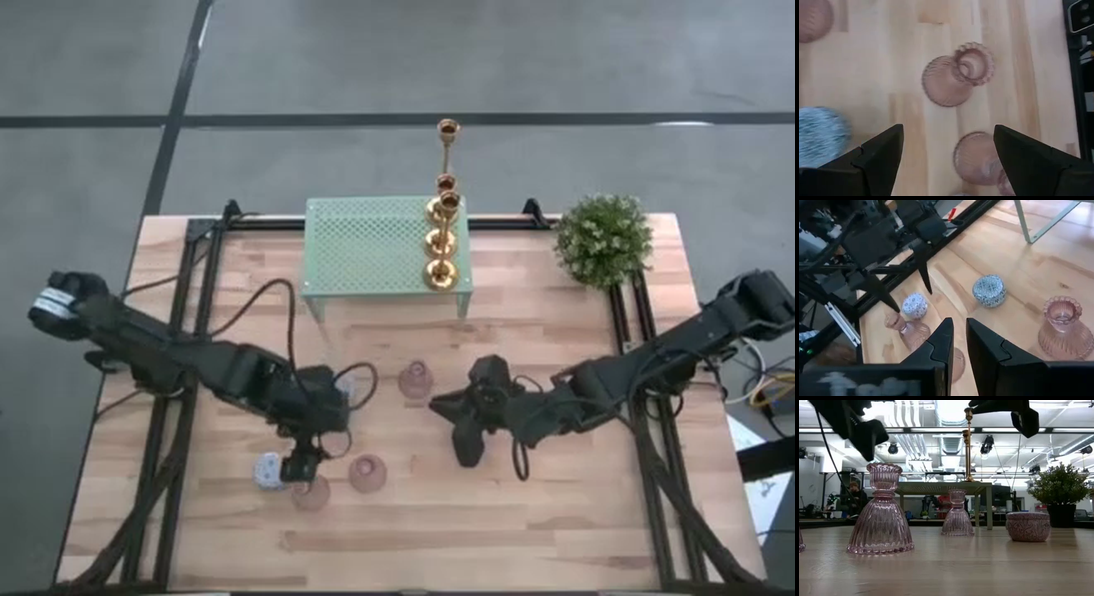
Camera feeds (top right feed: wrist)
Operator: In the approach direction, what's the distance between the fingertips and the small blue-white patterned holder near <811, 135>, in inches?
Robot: 2.1
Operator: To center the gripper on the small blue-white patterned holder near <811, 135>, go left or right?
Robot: left
